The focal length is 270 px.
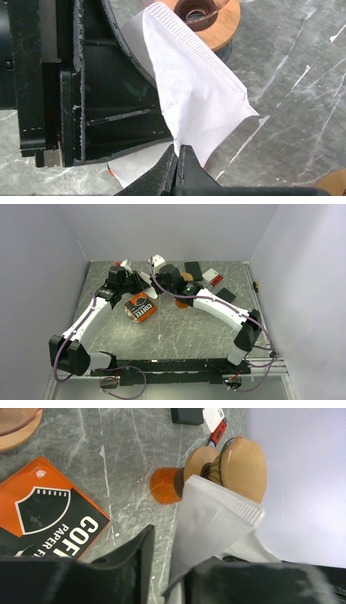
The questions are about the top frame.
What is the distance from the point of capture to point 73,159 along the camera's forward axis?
13.9 cm

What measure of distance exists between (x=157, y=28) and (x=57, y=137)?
0.258 ft

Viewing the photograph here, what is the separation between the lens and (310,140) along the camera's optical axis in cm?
40.0

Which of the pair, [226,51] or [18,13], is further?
[226,51]

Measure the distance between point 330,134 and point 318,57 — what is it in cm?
13.2

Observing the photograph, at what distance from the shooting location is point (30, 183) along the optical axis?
431 mm

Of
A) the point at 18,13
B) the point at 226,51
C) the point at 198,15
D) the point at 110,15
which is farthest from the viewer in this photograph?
the point at 226,51

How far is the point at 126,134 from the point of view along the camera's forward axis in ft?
0.528

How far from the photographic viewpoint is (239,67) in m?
0.454

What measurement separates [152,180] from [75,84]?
63 millimetres

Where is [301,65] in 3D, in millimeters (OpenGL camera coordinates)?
(217, 54, -443)

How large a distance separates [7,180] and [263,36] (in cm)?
48.7

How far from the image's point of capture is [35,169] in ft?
1.440

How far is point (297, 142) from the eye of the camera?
40.2 centimetres

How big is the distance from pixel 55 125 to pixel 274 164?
13.61 inches

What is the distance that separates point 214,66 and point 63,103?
8.5cm

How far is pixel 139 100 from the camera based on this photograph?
0.519ft

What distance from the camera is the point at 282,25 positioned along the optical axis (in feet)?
1.548

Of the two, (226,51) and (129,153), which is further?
(226,51)

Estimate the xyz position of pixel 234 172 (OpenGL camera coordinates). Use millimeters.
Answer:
(94, -113, -398)

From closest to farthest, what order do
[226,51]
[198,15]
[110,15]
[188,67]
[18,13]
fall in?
[18,13]
[110,15]
[188,67]
[198,15]
[226,51]

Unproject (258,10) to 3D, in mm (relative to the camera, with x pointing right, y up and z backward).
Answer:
(154, 156, -487)
